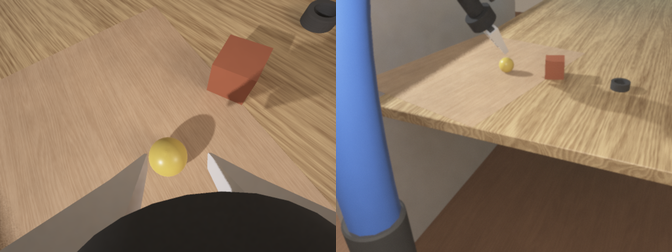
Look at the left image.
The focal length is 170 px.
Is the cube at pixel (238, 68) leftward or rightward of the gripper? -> right
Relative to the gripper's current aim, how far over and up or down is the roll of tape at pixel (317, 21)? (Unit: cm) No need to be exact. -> 21 centimetres to the right, then 15 centimetres up
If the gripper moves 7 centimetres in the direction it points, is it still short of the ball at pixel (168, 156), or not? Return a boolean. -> false
